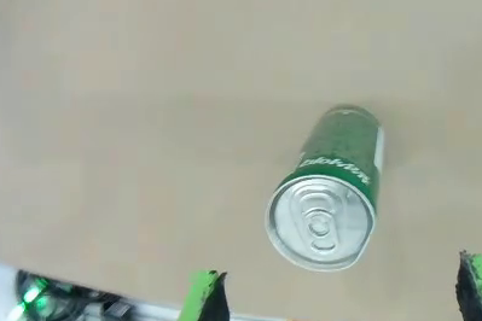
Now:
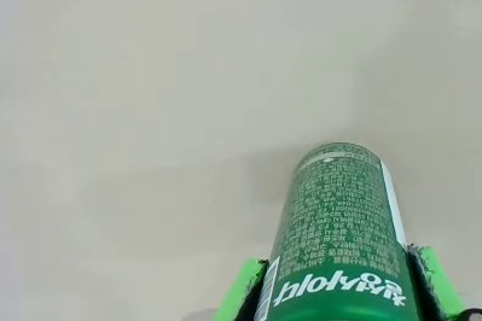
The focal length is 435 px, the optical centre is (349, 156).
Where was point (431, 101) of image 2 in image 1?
[425, 93]
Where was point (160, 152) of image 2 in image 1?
[232, 83]
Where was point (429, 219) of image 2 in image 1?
[406, 177]
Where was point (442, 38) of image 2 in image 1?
[442, 52]
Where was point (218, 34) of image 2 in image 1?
[294, 14]
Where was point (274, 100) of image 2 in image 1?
[320, 67]
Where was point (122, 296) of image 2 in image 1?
[166, 185]
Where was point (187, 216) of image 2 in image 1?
[238, 133]
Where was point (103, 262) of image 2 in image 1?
[161, 155]
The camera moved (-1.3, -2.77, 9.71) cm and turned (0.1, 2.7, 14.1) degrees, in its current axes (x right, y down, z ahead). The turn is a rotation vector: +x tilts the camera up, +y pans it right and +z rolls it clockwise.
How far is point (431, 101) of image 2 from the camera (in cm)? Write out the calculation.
Match in image 1: (425, 93)
Lens distortion: small
Without the rotation = (425, 93) rotated by (-0.1, -2.7, -14.1) degrees = (387, 80)
Disparity in x = 387 − 431 = -44 px
Pixels from centre = 387 − 349 = 38 px
Depth = (focal length × move right − pixels from centre × move ahead) ÷ disparity = (435 × (-1.3) − 38 × 9.71) ÷ (-44) = (-565.5 − 368.98) ÷ (-44) = -934.48 ÷ (-44) = 21.2 cm
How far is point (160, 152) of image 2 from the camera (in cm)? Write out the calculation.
Match in image 1: (232, 83)
Lens distortion: too large to triangulate
Depth by eye ≈ 21.9 cm
